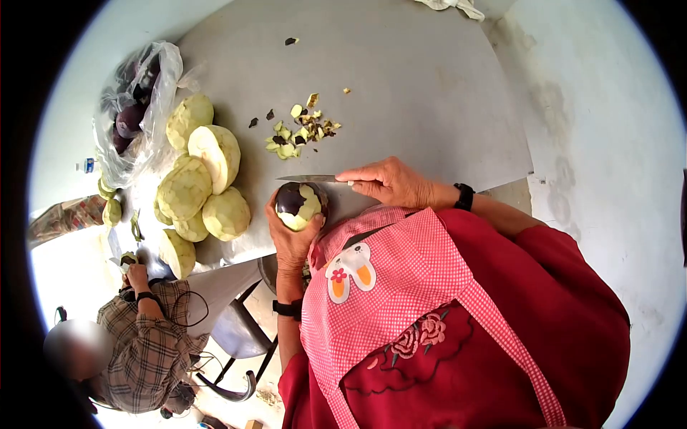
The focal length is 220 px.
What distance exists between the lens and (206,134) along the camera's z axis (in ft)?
1.060

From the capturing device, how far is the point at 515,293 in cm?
14.6

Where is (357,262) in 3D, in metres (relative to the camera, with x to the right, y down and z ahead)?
(-0.007, 0.051, 0.251)

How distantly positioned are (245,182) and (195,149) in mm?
148

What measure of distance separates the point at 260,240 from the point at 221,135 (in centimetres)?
24.6

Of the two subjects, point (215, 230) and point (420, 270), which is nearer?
point (420, 270)

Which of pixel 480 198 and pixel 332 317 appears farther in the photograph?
pixel 480 198

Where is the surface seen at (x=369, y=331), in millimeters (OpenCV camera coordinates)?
(6, 106, 189)

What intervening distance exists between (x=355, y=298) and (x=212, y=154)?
14.73 inches

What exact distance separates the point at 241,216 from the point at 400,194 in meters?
0.321

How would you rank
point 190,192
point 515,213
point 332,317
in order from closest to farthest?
point 332,317, point 515,213, point 190,192

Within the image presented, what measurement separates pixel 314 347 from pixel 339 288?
78mm

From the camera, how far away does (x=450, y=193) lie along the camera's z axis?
31.1cm

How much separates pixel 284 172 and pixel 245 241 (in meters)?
0.191

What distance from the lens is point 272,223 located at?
0.351 metres

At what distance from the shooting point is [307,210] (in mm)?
333

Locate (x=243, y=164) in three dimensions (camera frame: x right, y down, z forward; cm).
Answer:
(-27.9, -12.5, 44.4)

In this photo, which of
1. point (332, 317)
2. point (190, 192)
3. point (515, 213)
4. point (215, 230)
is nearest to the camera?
point (332, 317)

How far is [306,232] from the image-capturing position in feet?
1.115

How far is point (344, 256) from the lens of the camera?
0.878ft

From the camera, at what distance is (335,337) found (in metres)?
0.190

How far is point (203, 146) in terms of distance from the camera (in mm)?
341
